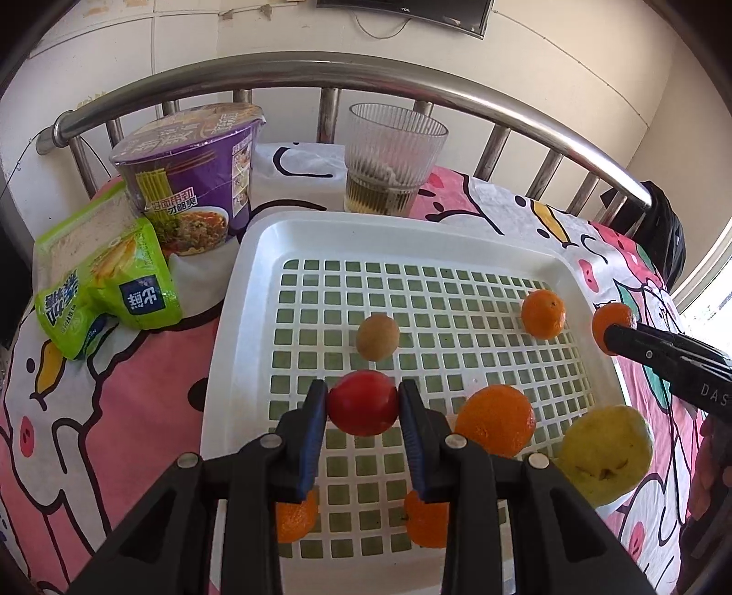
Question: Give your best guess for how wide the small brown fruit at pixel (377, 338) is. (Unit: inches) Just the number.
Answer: 1

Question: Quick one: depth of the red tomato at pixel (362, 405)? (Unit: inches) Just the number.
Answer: 4

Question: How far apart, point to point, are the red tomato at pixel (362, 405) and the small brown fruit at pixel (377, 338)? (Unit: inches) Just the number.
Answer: 2

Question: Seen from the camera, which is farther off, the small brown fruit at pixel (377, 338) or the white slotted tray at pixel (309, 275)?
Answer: white slotted tray

